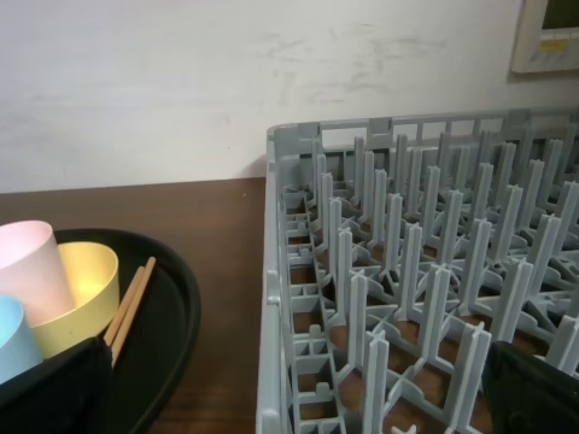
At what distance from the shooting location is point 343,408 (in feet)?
0.807

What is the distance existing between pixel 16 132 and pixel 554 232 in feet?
2.287

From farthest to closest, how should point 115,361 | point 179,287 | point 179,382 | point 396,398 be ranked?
point 179,287 → point 115,361 → point 179,382 → point 396,398

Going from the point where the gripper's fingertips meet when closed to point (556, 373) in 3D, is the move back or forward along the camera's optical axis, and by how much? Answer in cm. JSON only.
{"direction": "back", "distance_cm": 2.2}

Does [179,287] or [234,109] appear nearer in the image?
[179,287]

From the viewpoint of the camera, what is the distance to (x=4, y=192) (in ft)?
2.095

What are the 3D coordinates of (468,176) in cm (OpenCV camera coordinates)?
(24.0, -5.4, 52.0)

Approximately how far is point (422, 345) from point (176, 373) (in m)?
0.177

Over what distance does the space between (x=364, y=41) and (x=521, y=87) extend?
24.8cm

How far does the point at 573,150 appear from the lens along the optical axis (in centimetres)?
53.9

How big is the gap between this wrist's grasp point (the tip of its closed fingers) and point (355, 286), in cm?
16.1

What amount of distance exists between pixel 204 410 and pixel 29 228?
21.4cm

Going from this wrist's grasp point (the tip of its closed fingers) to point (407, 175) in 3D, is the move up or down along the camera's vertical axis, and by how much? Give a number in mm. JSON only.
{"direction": "up", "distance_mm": 91}

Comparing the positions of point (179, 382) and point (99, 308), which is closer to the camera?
point (179, 382)

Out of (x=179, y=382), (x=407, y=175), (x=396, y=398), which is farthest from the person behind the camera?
(x=407, y=175)

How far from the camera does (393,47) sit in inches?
21.35

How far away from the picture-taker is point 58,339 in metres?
0.302

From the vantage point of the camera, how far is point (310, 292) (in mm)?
351

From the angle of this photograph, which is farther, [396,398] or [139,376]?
[139,376]

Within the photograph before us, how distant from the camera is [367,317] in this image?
0.325 m

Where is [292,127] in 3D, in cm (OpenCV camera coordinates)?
(0.4, -11.7, 51.2)

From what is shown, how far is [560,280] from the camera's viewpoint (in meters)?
0.345

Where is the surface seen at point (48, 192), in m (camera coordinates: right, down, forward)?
(-0.386, -0.040, 0.629)

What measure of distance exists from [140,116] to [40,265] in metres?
0.335

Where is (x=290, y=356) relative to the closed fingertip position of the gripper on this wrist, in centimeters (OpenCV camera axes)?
(-0.1, 6.1, 17.5)

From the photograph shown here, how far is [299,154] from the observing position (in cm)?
52.9

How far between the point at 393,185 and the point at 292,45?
0.780 feet
